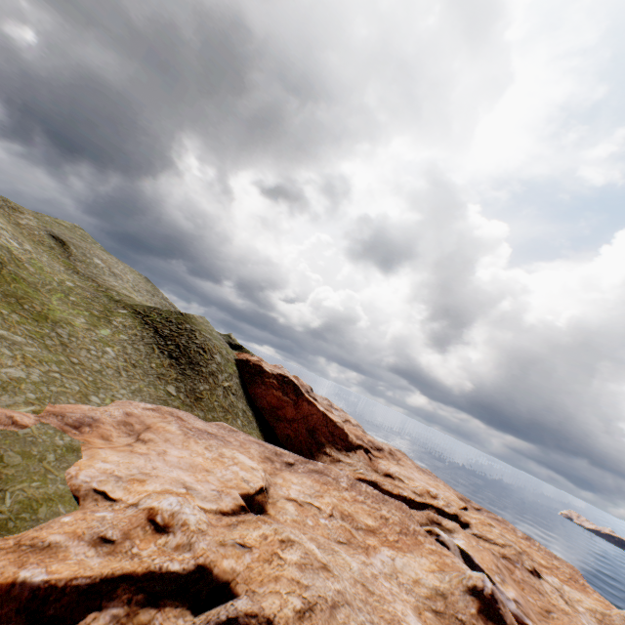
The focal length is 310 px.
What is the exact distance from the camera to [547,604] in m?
34.0

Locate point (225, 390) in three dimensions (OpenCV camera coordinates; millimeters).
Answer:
(-11939, 10605, 42688)

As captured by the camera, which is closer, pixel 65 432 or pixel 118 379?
pixel 65 432

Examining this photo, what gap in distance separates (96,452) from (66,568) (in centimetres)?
908

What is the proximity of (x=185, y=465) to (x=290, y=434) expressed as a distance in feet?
83.8

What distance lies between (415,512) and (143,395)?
3311cm

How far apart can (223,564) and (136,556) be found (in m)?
3.93

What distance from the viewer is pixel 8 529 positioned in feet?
44.9

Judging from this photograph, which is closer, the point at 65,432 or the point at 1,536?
the point at 1,536

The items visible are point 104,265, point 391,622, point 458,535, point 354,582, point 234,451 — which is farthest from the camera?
point 104,265

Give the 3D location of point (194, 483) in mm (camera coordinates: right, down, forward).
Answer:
(-8096, 11791, 21500)

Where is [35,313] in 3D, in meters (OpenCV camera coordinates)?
(-25.94, 0.14, 29.28)

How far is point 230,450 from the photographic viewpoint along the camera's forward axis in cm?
2872

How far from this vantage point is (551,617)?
106ft

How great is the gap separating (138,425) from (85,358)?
9.55 meters

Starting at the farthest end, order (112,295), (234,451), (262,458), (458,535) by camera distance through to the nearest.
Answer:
1. (112,295)
2. (458,535)
3. (262,458)
4. (234,451)

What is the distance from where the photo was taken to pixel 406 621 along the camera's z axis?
18359 mm

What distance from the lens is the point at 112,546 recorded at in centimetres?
1439

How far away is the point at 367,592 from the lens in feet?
63.5

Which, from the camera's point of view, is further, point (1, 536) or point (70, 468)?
point (70, 468)

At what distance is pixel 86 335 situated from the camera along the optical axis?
32.6m

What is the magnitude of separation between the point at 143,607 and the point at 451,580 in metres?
23.3

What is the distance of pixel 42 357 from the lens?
990 inches
